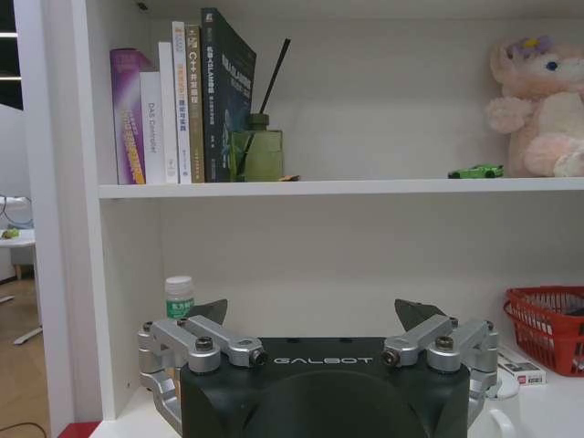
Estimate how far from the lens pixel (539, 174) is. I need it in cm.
Roughly 59.5 cm from the viewpoint.
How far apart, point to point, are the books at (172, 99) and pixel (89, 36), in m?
Close to 0.127 m.
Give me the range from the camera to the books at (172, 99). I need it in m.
Roughly 0.531 m from the viewpoint.
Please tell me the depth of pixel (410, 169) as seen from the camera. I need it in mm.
Around 736 mm.
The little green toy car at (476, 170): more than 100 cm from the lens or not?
no
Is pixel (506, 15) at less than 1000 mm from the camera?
yes
